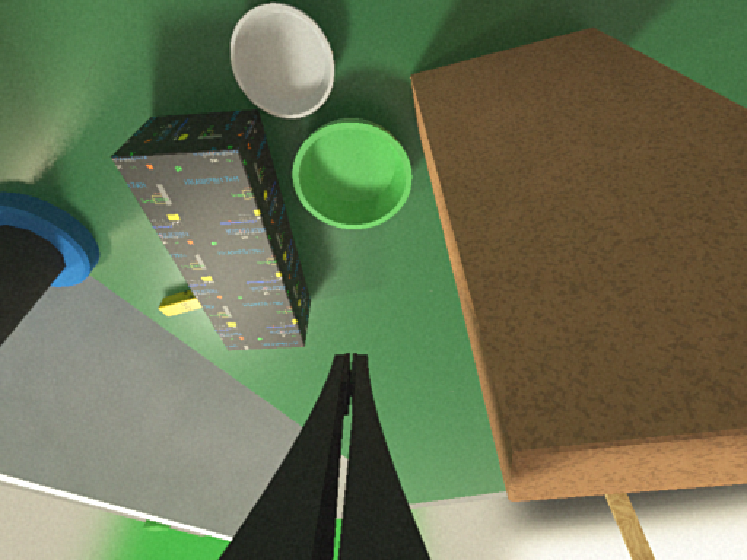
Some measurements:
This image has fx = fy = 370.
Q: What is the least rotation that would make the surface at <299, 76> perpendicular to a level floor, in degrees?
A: 90 deg
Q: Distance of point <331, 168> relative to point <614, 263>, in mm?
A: 217 millimeters
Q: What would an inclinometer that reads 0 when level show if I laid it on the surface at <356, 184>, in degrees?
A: 0 deg
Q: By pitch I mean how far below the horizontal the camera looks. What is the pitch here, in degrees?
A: 45 deg
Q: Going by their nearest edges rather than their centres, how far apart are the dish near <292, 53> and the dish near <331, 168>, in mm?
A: 10 millimeters
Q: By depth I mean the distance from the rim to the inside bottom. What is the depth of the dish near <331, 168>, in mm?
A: 22 millimeters
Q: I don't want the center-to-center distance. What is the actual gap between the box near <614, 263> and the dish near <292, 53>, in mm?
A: 47 millimeters
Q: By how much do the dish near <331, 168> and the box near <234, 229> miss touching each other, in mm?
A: 18 millimeters
